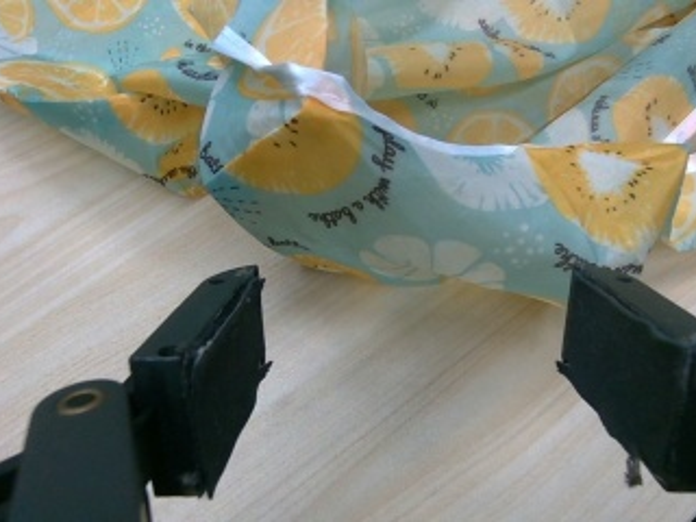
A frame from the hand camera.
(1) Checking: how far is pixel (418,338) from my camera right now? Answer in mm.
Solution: 171
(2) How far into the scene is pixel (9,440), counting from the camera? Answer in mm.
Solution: 165
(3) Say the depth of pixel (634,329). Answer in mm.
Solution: 73
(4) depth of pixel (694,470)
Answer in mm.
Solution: 66
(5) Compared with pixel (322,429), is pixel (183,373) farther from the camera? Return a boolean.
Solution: False
